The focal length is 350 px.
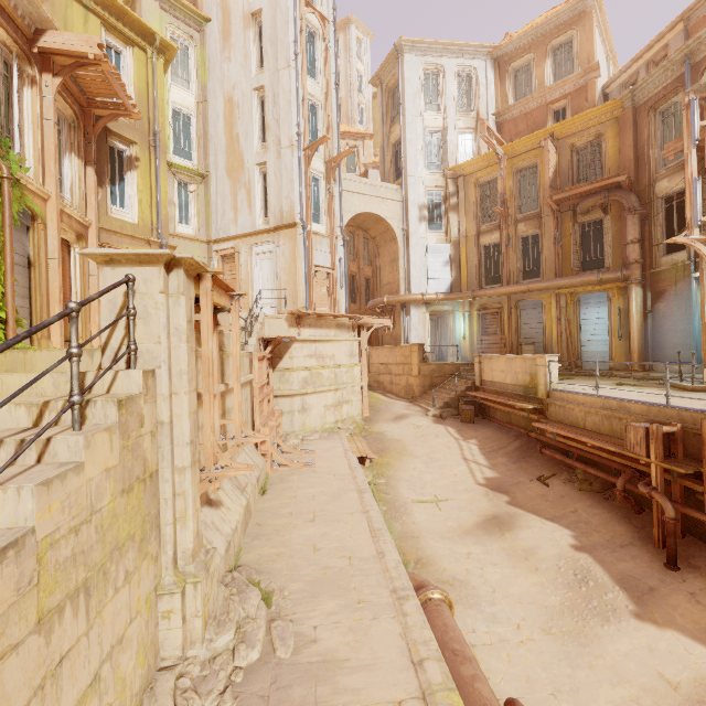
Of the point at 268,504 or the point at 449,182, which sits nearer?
the point at 268,504

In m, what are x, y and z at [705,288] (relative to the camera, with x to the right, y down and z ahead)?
(10.69, -1.96, 10.70)

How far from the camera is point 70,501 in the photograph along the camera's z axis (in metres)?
2.44

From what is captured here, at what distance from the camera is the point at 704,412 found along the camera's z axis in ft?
23.5

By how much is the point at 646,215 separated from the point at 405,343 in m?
13.0

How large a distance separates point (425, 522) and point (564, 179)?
751 inches

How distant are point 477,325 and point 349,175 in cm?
1199

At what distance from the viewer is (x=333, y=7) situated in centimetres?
1912

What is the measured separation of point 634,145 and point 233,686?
76.0ft

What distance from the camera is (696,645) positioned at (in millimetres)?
5566

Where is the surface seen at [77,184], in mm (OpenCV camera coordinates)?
(-9204, -5626, 11805)

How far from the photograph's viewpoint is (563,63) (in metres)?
20.8

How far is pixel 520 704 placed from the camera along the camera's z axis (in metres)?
4.20

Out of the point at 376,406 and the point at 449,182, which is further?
the point at 449,182

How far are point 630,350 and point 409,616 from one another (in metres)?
17.1

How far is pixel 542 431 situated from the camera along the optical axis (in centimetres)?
1214

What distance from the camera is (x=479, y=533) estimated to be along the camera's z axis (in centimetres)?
869

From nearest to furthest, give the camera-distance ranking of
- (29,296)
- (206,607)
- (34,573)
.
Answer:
1. (34,573)
2. (206,607)
3. (29,296)

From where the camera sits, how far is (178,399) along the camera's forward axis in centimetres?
400

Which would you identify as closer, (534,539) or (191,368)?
(191,368)

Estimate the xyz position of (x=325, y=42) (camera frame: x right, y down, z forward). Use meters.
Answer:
(-1.44, -16.52, 18.78)

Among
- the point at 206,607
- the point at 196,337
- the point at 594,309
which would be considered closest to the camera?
the point at 206,607

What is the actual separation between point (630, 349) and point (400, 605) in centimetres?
1703
